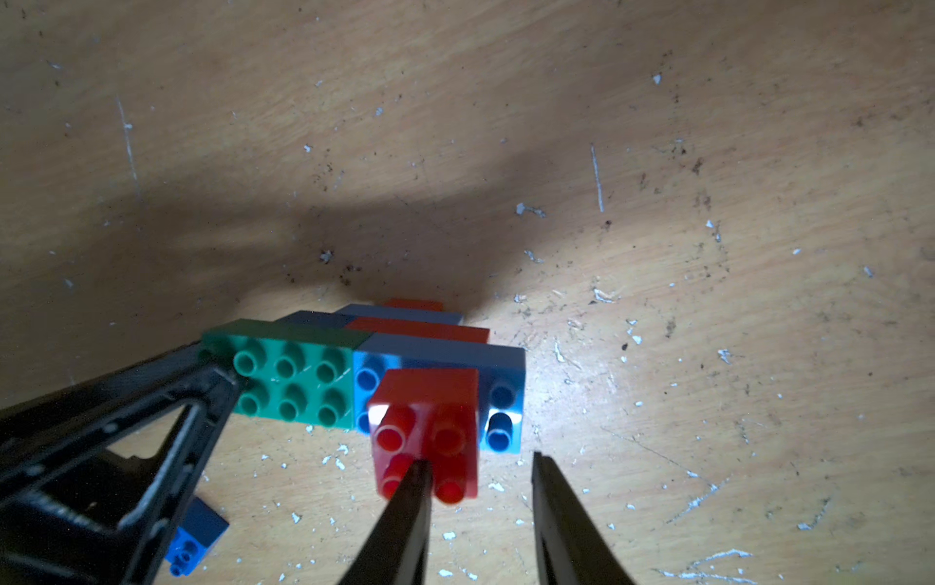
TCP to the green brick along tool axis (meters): 0.032
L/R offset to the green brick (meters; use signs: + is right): -0.064
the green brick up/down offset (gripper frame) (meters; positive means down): -0.014
